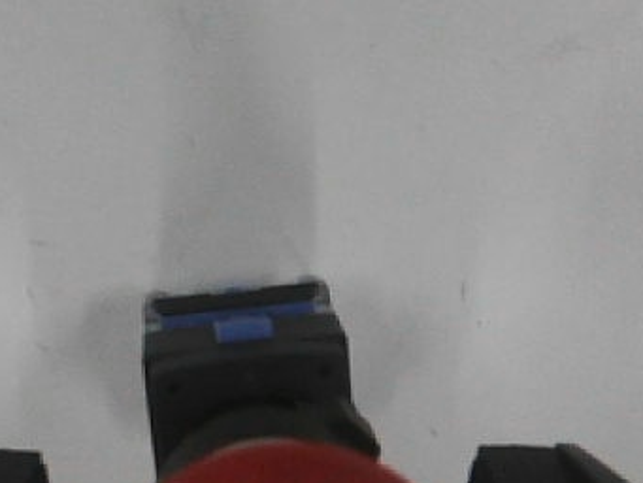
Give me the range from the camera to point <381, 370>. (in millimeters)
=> 177
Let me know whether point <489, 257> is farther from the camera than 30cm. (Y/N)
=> N
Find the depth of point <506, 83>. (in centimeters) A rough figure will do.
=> 17
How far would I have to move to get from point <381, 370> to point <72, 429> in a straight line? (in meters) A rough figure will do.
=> 0.06
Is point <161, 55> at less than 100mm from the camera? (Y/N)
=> N
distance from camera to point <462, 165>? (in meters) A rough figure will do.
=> 0.17
